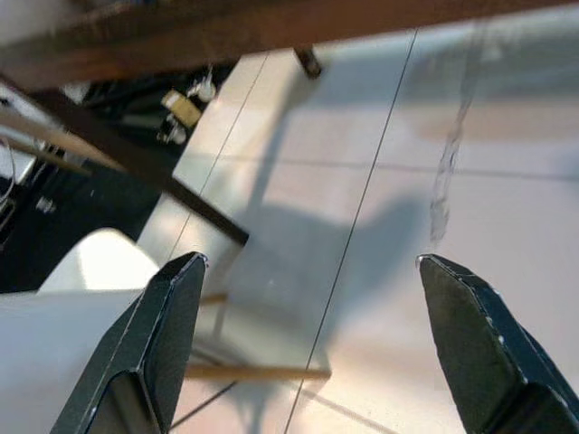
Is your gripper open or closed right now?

My gripper is open.

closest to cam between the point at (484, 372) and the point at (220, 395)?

the point at (484, 372)

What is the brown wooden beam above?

The beam is above the pale tiled floor.

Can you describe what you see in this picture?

I see a tilted view of a pale tiled floor with dark lines between the tiles, a dark wooden beam across the top, some wooden legs and white surfaces on the left, and two black gripper fingers at the bottom.

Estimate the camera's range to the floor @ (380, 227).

about 33.7 inches

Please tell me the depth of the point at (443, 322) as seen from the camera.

about 3.9 inches

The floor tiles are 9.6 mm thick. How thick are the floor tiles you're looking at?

9.6 mm

